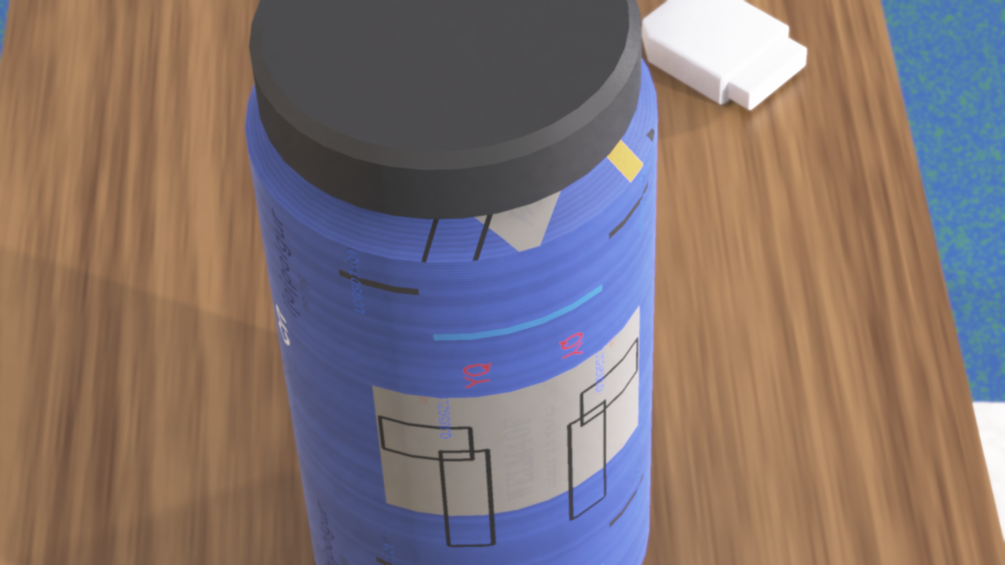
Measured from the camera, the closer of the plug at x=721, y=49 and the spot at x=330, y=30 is the spot at x=330, y=30.
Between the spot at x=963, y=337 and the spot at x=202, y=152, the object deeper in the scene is the spot at x=963, y=337.
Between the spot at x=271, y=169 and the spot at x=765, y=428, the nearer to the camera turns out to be the spot at x=271, y=169.
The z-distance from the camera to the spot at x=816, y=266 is 529 mm.
